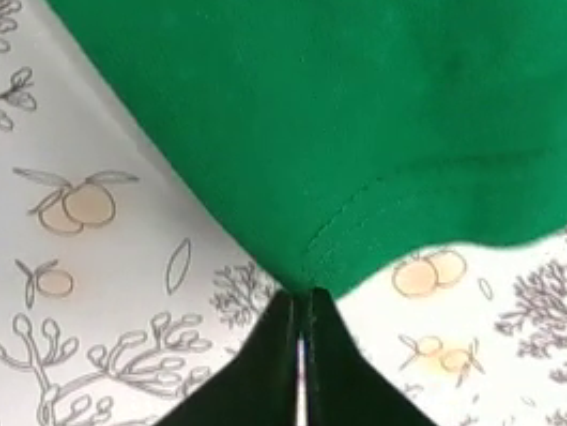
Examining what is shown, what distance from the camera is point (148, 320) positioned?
0.550 feet

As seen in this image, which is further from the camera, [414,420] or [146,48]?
[146,48]

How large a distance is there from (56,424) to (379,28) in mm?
114

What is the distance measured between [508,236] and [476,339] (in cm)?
3.3

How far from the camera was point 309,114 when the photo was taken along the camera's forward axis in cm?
14.0

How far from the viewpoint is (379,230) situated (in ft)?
0.52

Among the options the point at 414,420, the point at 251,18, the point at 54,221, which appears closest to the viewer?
the point at 414,420

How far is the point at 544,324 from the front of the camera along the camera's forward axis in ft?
0.60

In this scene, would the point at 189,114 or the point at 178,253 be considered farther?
the point at 178,253

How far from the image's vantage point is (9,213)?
145 mm

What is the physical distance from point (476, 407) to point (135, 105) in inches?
4.58

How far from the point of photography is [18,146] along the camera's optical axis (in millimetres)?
137

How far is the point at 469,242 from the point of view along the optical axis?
16.1 centimetres

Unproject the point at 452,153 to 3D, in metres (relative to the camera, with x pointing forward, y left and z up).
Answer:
(0.148, -0.030, 0.011)

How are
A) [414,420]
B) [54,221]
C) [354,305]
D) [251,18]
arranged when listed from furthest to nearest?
[354,305] > [54,221] > [251,18] > [414,420]

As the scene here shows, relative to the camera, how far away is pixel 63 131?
13.6 cm

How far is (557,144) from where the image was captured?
14.7 centimetres

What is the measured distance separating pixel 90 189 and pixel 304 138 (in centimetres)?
3.7

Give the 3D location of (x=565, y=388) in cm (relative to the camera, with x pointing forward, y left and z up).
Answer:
(20.2, -6.8, -4.2)

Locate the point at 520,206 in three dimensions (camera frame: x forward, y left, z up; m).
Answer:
(0.156, -0.044, 0.001)

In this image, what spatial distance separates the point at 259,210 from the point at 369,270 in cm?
2.7

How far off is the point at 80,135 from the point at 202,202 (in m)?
0.02

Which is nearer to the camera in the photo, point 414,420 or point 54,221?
point 414,420
